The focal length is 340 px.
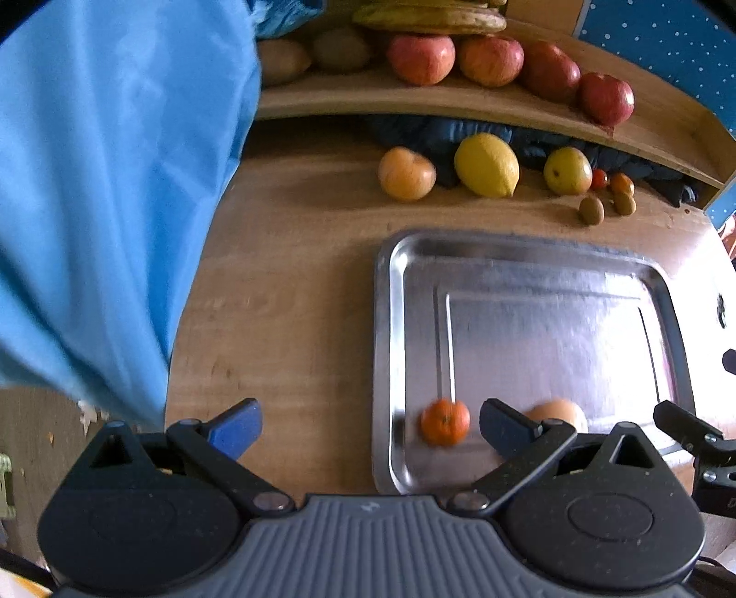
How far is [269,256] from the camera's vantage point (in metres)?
0.257

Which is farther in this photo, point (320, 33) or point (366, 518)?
point (320, 33)

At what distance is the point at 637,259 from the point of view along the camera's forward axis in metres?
0.254

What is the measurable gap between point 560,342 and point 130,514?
27.1 centimetres

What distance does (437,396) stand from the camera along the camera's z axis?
0.218 meters

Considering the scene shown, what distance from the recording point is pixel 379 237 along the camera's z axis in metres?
0.267

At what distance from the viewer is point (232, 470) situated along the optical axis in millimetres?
67

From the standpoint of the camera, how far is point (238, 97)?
20.3cm

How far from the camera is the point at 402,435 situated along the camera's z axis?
0.674 feet

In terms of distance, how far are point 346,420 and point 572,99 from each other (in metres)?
0.384

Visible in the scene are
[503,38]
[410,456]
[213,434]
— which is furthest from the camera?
[503,38]

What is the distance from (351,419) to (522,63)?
0.351m

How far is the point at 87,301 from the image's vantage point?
15.1 cm

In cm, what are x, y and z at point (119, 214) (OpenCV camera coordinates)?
(-15.7, -6.5, 16.3)

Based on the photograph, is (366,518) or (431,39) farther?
(431,39)

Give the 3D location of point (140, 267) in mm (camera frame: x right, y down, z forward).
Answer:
(-163, -36, 198)

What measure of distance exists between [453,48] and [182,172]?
25.2cm

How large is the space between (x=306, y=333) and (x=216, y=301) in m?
0.077

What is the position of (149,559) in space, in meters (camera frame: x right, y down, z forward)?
(-0.035, 0.038, 0.035)

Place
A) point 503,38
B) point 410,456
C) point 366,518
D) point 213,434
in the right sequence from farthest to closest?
1. point 503,38
2. point 410,456
3. point 213,434
4. point 366,518

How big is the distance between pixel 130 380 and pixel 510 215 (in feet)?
1.105

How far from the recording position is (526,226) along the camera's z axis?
0.280 meters
